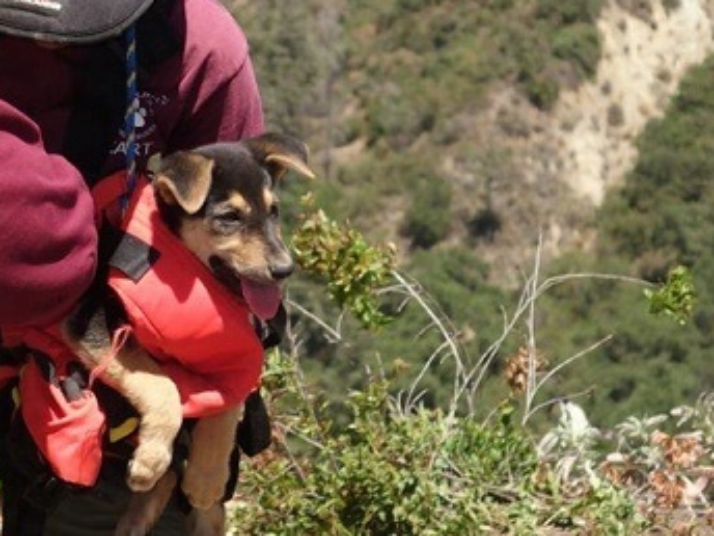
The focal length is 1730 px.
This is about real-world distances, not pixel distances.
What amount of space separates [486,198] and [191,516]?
3792 centimetres

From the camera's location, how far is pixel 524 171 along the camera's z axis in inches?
1657

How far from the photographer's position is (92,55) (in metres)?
2.97

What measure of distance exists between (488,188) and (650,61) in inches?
274

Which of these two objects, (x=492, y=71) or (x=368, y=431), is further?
(x=492, y=71)

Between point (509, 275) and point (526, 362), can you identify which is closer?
point (526, 362)

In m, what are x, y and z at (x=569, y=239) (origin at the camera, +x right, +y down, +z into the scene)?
(4.99, -0.67, 41.29)

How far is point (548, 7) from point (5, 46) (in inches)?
1683

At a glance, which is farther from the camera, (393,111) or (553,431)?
(393,111)

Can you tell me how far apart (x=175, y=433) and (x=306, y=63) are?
42356 mm

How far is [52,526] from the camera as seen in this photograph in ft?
10.4

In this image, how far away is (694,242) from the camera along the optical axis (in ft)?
128

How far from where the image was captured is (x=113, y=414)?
10.3 feet

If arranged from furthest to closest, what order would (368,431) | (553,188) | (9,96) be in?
(553,188)
(368,431)
(9,96)

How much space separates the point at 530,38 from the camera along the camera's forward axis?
144ft

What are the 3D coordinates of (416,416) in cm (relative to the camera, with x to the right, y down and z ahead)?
(18, 46, 538)

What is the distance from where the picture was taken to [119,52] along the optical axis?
2.96 metres

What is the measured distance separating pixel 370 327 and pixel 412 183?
3602 cm

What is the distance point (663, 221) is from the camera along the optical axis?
4018 centimetres

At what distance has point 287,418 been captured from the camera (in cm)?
532

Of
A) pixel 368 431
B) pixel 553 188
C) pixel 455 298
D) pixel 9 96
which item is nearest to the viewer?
pixel 9 96

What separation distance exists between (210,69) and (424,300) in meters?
2.78

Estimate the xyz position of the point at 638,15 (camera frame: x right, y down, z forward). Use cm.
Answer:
(730, -657, 4555)
